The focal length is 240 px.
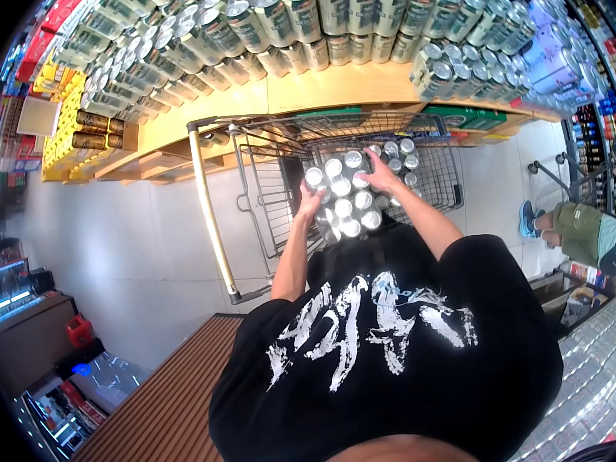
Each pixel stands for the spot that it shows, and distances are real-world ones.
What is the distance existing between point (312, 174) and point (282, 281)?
0.369 m

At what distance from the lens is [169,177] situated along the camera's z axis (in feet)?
4.131

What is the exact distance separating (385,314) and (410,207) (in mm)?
250

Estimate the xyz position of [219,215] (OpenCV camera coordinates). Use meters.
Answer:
(-0.556, -0.094, 1.406)

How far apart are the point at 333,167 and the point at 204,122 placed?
0.404 metres

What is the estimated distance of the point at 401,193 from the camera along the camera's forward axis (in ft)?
1.665

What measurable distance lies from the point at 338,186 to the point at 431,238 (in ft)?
1.174

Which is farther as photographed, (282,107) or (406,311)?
(282,107)

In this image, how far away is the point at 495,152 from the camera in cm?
116.5

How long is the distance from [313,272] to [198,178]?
1.245 feet

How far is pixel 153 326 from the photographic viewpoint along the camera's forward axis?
6.183ft

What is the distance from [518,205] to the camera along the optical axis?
1163mm

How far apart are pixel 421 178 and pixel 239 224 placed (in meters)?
1.091

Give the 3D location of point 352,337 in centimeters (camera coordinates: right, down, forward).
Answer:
(5.7, 14.2, 28.9)

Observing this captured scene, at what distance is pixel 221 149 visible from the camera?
1075 millimetres

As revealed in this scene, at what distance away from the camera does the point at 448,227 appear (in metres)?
0.385

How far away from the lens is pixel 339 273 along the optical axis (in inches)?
20.54

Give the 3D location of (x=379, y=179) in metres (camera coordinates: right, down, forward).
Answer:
(0.183, -0.135, 0.584)

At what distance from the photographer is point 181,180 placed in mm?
1396
